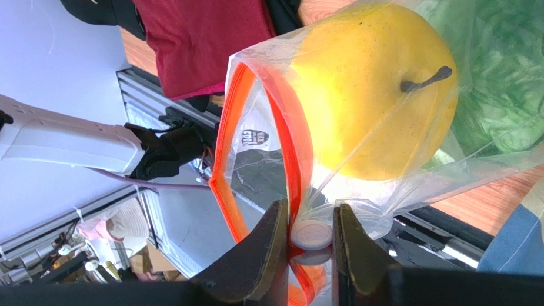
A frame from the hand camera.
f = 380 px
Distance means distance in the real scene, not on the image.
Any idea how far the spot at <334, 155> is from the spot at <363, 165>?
approx. 1.4 centimeters

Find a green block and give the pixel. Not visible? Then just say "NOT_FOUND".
NOT_FOUND

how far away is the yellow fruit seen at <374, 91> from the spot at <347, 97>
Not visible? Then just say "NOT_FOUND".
approx. 1.2 centimeters

